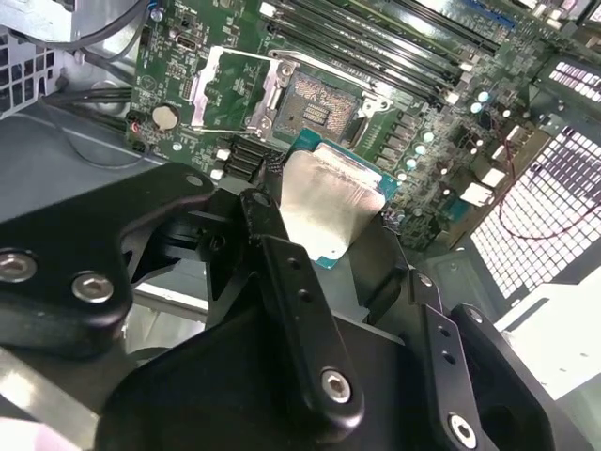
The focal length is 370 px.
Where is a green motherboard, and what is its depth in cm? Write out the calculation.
Location: (420, 86)
Edges: (130, 125), (531, 125)
Apparent span = 531 - 130 = 401 px
Real span ≈ 32.0 cm
Depth = focal length * real span / apparent span = 370 * 32.0 / 401 = 29.5 cm
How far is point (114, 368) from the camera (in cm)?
6.0
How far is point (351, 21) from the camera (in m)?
0.261
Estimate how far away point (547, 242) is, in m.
0.250
